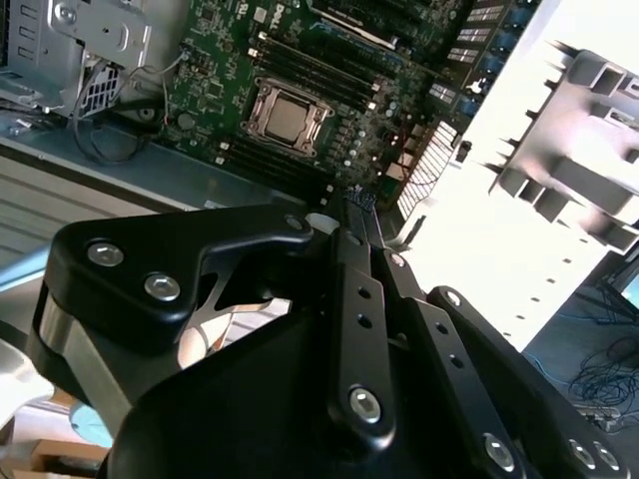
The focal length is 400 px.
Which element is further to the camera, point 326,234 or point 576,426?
point 326,234

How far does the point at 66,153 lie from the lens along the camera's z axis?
14.81 inches

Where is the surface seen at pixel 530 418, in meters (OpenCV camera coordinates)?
(0.047, 0.040, 0.087)

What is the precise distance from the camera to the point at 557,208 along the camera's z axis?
1.716 ft

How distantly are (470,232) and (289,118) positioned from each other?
1.018 ft

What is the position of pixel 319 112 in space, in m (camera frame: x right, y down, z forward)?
(0.000, -0.152, 0.479)

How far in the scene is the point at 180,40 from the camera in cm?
45.1

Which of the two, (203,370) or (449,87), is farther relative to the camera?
(449,87)

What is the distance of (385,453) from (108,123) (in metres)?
0.537

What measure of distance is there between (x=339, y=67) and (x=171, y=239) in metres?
0.424

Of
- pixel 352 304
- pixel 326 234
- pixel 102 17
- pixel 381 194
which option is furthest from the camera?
pixel 381 194

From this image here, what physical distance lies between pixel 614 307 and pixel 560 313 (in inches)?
8.69

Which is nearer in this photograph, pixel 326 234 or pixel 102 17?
pixel 326 234

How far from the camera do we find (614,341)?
1.733 meters

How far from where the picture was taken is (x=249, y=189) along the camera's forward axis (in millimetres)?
499

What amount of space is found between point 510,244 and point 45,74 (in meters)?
0.620

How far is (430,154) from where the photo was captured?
431 millimetres

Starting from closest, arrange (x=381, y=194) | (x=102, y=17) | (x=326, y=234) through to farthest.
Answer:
(x=326, y=234)
(x=102, y=17)
(x=381, y=194)

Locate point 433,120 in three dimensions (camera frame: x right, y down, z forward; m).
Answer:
(0.135, -0.137, 0.461)

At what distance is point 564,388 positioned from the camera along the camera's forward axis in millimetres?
1868

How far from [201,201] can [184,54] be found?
0.178m

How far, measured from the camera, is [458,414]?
70mm

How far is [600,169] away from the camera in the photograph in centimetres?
52.8
